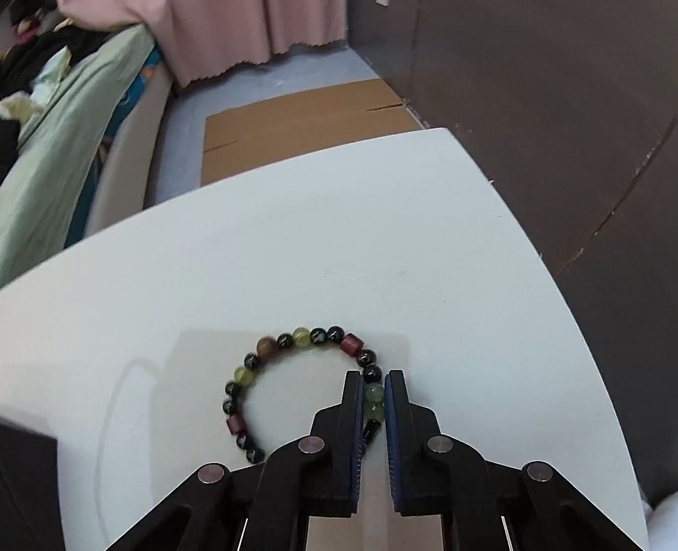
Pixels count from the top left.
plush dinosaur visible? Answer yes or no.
no
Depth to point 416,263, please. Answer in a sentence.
The depth of point 416,263 is 0.148 m.
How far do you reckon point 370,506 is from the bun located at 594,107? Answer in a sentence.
This image doesn't seem to have a bun in it.
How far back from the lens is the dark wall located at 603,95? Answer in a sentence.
From the lens, the dark wall located at 603,95 is about 0.296 m away.
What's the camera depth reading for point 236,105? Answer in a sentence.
The distance between the lens and point 236,105 is 1.055 m.
